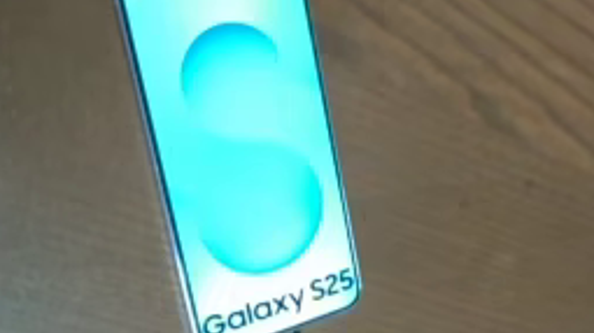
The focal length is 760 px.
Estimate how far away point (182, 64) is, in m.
0.268
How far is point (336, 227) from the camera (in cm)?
30.3
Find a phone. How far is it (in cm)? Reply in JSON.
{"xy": [213, 1], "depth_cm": 27.0}
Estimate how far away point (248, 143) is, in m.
0.282
